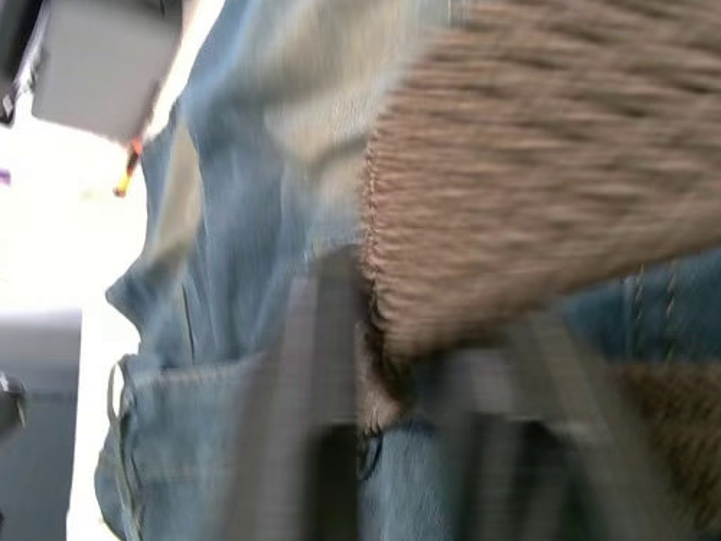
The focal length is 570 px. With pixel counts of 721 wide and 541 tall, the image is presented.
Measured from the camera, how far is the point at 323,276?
7.4 cm

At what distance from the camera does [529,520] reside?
0.206ft

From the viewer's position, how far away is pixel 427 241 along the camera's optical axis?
0.064m

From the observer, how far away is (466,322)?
6.5cm

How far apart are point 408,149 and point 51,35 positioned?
2.301 ft

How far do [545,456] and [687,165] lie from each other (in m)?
0.034

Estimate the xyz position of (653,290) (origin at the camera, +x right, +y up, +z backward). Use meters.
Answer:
(0.055, -0.004, -0.105)

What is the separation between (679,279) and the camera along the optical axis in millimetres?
103

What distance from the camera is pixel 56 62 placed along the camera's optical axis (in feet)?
2.113

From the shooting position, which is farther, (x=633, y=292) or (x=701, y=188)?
(x=633, y=292)

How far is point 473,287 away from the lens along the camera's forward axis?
0.063 meters

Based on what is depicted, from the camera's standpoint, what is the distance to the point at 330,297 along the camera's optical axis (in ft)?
0.231

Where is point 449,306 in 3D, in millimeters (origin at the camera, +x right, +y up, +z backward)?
(10, -4, -65)

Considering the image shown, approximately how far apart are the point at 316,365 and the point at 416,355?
0.046 ft

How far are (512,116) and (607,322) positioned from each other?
6.7cm

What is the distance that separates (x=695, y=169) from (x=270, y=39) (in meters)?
0.217

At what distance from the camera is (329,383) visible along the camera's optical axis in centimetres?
6.2

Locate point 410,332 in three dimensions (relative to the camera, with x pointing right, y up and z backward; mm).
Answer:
(6, -7, -69)
